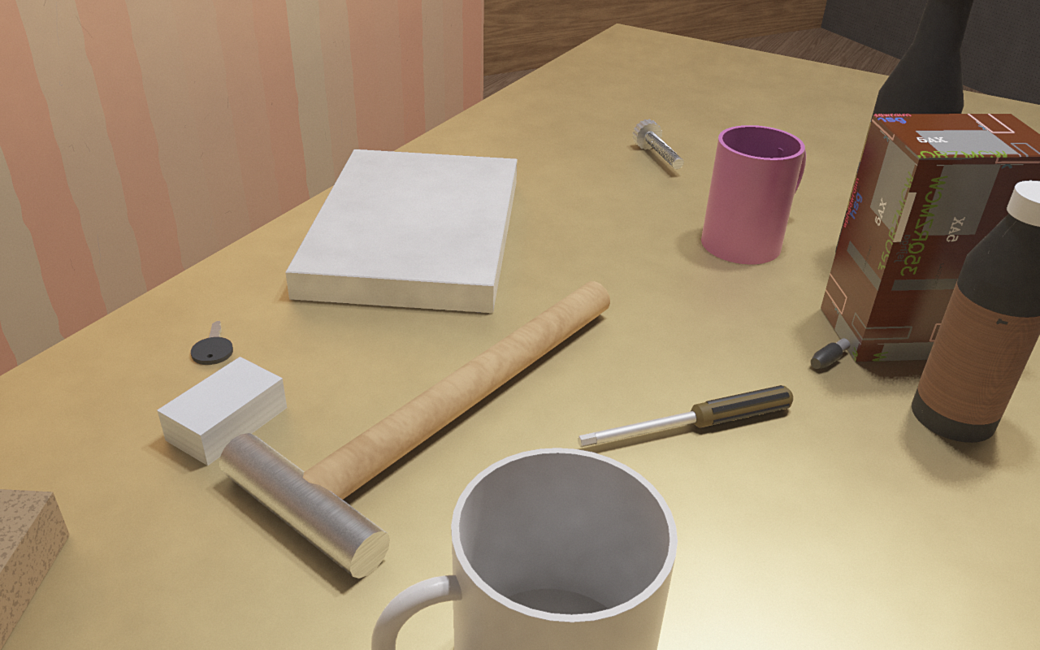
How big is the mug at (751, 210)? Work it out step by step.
Physical span: about 11.4 cm
Opposite edges: (742, 264), (766, 127)
Apparent span = sqrt((766 - 742)^2 + (264 - 127)^2) = 139 px
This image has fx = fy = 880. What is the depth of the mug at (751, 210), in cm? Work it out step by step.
Depth = focal length * physical span / apparent span = 880 * 11.4 / 139 = 72.2 cm
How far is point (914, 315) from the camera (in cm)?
59.4
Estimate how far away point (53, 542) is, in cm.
45.1
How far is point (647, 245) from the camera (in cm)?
73.9
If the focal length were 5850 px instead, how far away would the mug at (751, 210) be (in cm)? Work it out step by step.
Depth = focal length * physical span / apparent span = 5850 * 11.4 / 139 = 479.8 cm
